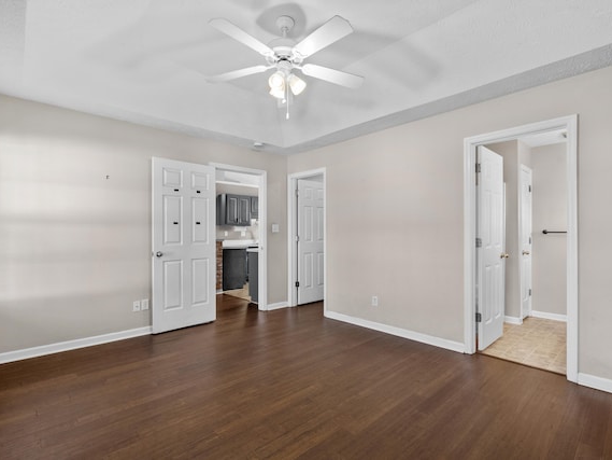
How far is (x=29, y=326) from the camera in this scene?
3081 millimetres

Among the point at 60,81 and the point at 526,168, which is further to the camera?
the point at 526,168

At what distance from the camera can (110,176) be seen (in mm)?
3569

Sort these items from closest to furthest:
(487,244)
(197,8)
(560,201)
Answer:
(197,8) < (487,244) < (560,201)

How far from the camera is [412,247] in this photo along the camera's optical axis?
3743 millimetres

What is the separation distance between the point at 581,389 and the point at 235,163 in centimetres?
451

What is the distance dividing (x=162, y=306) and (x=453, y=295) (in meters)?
3.41

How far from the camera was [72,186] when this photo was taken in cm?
332

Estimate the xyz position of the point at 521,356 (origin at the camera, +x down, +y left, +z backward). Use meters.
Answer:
(1.27, -2.17, -3.21)

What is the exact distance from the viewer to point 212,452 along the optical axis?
179 cm

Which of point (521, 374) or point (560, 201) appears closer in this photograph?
point (521, 374)

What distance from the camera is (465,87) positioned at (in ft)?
9.55

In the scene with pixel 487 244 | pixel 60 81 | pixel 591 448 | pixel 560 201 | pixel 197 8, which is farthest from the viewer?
pixel 560 201

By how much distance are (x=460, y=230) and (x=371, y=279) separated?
131cm

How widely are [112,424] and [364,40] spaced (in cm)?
359

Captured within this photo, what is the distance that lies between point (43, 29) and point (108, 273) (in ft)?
7.77

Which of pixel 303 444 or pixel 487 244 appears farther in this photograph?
pixel 487 244

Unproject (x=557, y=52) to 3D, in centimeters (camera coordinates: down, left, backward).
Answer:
(-134, -190, -241)

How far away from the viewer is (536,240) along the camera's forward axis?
4771mm

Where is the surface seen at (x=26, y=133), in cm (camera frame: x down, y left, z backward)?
(-97, 280, -308)

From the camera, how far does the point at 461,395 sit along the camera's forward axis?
2.44 meters

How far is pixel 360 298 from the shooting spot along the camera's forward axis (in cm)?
431

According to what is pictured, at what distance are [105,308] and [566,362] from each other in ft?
15.7
